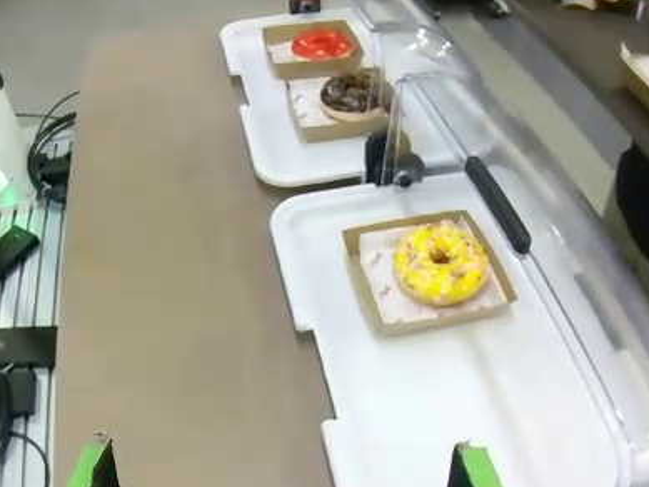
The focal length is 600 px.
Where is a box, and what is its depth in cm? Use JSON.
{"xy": [384, 302], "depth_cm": 59.0}
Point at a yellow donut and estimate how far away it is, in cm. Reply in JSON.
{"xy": [441, 261], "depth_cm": 59.7}
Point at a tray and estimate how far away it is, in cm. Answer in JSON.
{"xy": [511, 384], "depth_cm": 51.0}
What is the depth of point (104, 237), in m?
0.698
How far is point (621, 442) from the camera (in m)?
0.290
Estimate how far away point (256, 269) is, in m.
0.641
